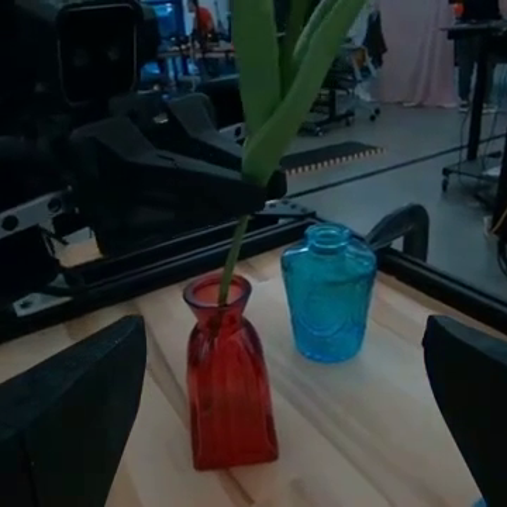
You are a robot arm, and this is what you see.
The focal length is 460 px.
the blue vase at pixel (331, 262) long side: 0.103 meters.
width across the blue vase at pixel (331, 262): 0.060 meters.
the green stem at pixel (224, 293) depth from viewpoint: 0.235 meters.
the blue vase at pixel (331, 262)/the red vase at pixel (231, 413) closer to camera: The red vase.
